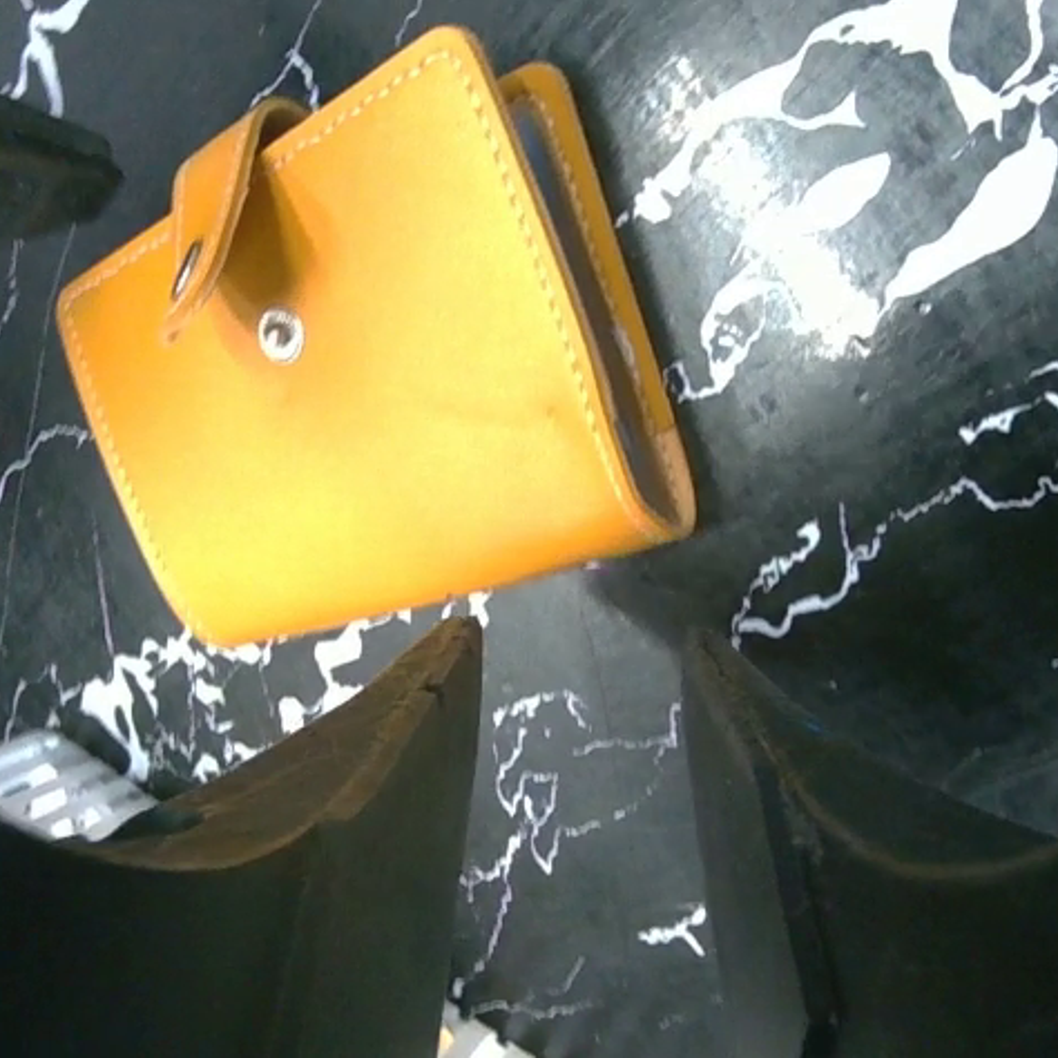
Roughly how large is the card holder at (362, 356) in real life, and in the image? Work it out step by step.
Physical size ≈ 8.3 cm
Edges: (278, 99), (439, 598)
Size in the image = √((439 − 278)² + (598 − 99)²) = 524 px
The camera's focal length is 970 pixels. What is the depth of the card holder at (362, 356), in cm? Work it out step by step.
Distance from the camera = focal length × physical size ÷ size in the image = 970 × 8.3 ÷ 524 = 15.4 cm
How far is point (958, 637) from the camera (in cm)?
13.9
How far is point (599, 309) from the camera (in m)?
0.139
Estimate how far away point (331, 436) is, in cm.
15.7
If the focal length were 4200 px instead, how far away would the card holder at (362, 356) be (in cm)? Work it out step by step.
Distance from the camera = focal length × physical size ÷ size in the image = 4200 × 8.3 ÷ 524 = 66.5 cm
